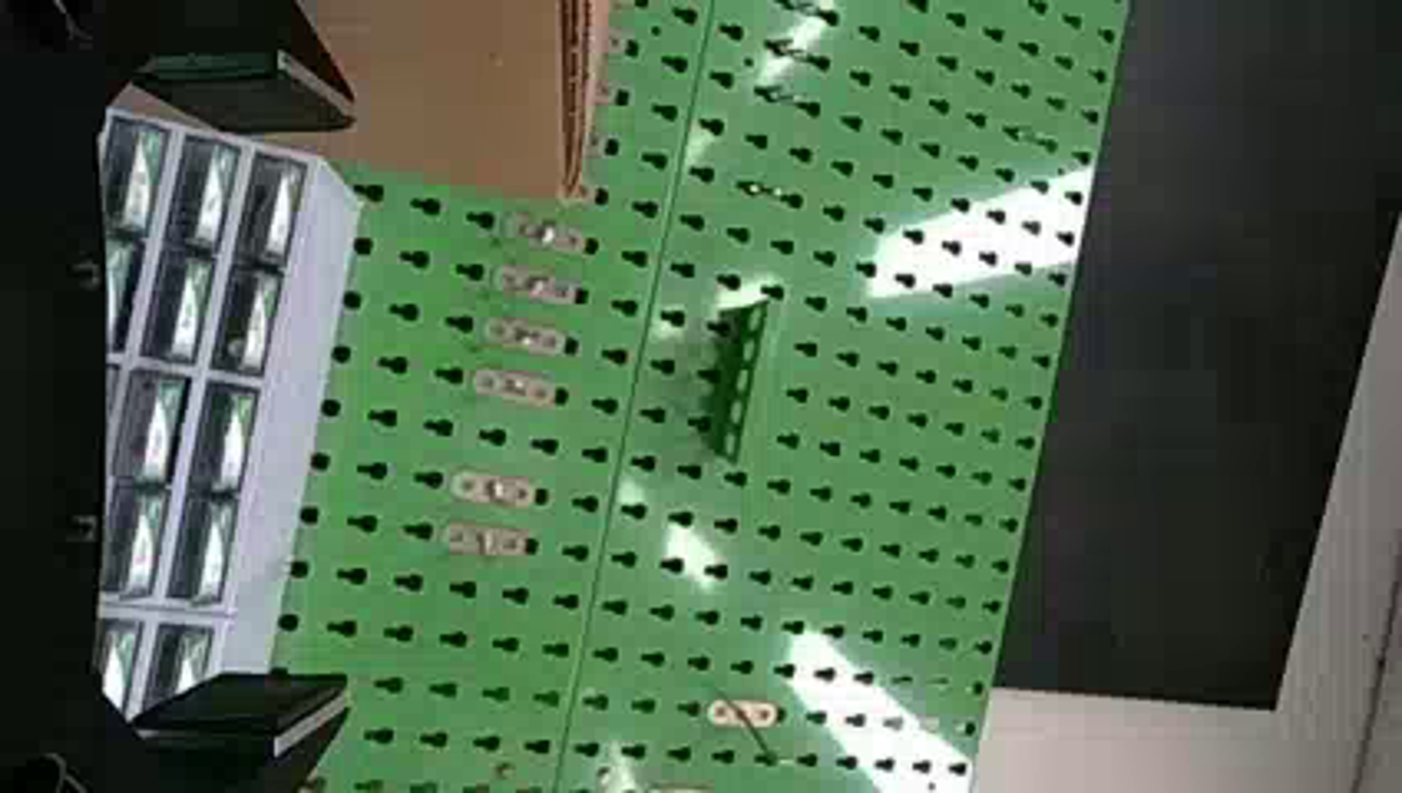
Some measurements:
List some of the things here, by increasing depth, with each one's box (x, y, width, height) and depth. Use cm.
1. white drawer organizer: [96, 112, 264, 602]; 48.4 cm
2. green pegboard: [278, 0, 846, 793]; 73.7 cm
3. metal pegboard hook: [708, 687, 72, 73]; 75.9 cm

